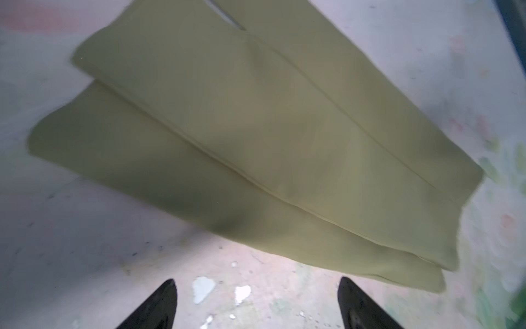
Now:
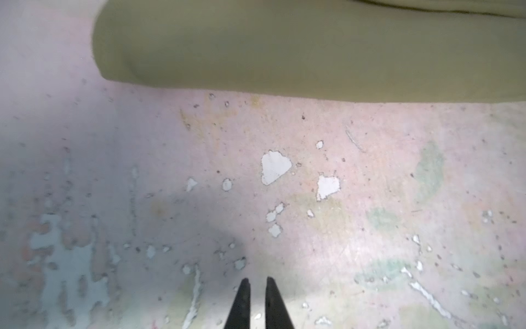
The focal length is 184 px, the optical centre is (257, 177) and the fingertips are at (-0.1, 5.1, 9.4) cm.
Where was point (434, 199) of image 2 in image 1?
[308, 284]
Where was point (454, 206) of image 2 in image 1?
[320, 286]
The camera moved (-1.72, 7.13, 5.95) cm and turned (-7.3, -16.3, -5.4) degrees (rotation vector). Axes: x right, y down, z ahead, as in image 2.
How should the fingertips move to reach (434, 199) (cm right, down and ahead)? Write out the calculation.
In image 1: (308, 284)
Lens distortion: small
With the camera's turn undone = (308, 284) rotated by (7.3, 16.3, 5.4) degrees = (355, 272)
Parallax in x = 355 − 434 = -79 px
Pixels from centre = 355 − 257 = 98 px
Depth = (focal length × move right − pixels from centre × move ahead) ÷ parallax = (184 × (-1.72) − 98 × 5.95) ÷ (-79) = (-316.48 − 583.1) ÷ (-79) = -899.58 ÷ (-79) = 11.4 cm
Right of the camera ≈ 11.0 cm
Down from the camera ≈ 1.2 cm
Offset = (right, down, depth) − fingertips = (11.0, 1.2, 11.4) − (-0.1, 5.1, 9.4) = (11.1, -3.9, 2.0) cm
Would closing now pinch that exact spot? no
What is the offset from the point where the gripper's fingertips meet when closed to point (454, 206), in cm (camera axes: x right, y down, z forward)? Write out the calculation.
In image 1: (320, 286)
Lens distortion: small
With the camera's turn undone = (320, 286) rotated by (7.3, 16.3, 5.4) degrees = (368, 277)
Parallax in x = 368 − 454 = -86 px
Pixels from centre = 368 − 257 = 111 px
Depth = (focal length × move right − pixels from centre × move ahead) ÷ parallax = (184 × (-1.72) − 111 × 5.95) ÷ (-86) = (-316.48 − 660.45) ÷ (-86) = -976.93 ÷ (-86) = 11.4 cm
Right of the camera ≈ 12.3 cm
Down from the camera ≈ 1.6 cm
Offset = (right, down, depth) − fingertips = (12.3, 1.6, 11.4) − (-0.1, 5.1, 9.4) = (12.4, -3.5, 2.0) cm
Would closing now pinch that exact spot? no
